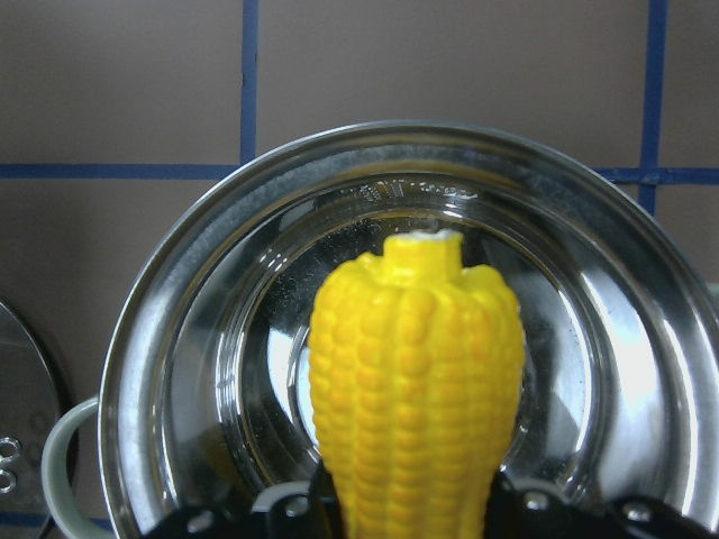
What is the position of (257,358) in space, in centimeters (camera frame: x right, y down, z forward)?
(-5.5, 4.7, 27.9)

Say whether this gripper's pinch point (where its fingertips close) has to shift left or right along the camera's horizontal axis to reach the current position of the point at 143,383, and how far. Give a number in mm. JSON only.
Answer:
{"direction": "left", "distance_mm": 99}

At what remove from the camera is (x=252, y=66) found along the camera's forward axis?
0.33 meters

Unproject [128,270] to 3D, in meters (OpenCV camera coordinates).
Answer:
(-0.153, -0.001, 0.344)

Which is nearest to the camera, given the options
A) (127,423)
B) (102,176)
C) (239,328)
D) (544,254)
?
(127,423)

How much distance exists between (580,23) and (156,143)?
0.27 meters

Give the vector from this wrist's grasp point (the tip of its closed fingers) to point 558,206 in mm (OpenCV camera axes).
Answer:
(62, -82, 34)

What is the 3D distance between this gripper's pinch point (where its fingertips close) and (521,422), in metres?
0.14

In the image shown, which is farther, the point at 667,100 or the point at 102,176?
the point at 102,176

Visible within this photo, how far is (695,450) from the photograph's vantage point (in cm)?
18.8

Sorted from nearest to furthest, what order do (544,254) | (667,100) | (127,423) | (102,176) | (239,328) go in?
(127,423) → (544,254) → (239,328) → (667,100) → (102,176)

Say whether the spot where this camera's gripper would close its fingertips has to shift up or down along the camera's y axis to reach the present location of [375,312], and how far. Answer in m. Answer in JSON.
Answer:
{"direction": "up", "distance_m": 0.049}

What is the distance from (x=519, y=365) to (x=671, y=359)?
10.9 centimetres

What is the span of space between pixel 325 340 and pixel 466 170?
108 mm

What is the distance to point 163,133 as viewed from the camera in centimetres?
33.8

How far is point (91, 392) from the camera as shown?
0.35 meters

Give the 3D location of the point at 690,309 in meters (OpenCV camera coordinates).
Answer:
(0.116, 0.013, 0.183)

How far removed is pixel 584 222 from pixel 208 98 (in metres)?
0.25

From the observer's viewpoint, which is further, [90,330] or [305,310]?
[90,330]

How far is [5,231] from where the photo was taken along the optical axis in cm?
35.3

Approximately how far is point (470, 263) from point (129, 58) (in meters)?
0.26

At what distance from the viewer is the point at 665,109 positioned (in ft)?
1.01

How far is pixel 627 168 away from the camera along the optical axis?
31.0 centimetres

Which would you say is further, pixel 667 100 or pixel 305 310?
pixel 667 100

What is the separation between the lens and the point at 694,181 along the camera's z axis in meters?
0.31

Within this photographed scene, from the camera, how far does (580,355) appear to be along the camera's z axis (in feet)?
0.83

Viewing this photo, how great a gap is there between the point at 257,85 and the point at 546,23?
180 millimetres
